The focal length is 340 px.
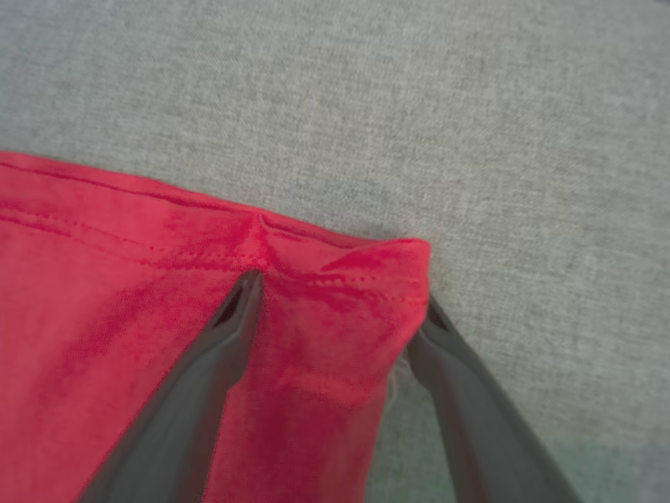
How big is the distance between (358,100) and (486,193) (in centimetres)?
5.5

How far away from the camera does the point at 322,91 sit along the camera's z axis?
12.1 cm

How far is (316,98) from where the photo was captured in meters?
0.121

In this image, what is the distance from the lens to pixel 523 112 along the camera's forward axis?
119mm

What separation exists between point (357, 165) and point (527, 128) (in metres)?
0.059

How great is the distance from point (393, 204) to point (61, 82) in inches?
5.39

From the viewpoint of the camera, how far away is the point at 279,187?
11.9cm

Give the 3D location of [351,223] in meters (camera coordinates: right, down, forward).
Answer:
(0.005, -0.009, 0.117)

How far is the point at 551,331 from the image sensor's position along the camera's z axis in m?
0.112

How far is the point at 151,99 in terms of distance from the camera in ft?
0.404

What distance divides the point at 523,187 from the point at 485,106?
3.1cm

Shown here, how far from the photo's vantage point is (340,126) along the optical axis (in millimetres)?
121

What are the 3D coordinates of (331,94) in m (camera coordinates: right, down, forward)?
(-0.001, -0.056, 0.121)

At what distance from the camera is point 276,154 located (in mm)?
120

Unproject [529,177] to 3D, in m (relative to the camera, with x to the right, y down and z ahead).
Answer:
(0.065, -0.025, 0.118)

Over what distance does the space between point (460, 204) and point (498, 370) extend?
56mm

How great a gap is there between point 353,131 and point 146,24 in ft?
0.305

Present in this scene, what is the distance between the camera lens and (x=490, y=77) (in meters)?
0.119
